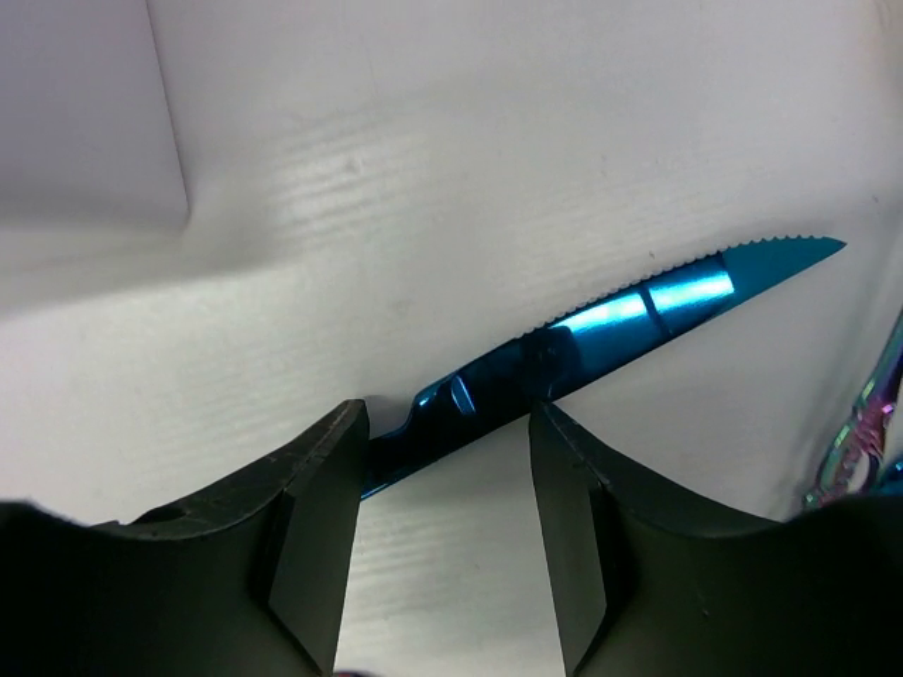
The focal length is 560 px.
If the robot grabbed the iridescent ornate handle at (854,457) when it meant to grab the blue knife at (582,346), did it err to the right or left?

right

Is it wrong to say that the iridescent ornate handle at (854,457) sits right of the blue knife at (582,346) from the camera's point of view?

no

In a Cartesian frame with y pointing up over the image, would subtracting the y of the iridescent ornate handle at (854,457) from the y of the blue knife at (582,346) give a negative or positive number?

positive

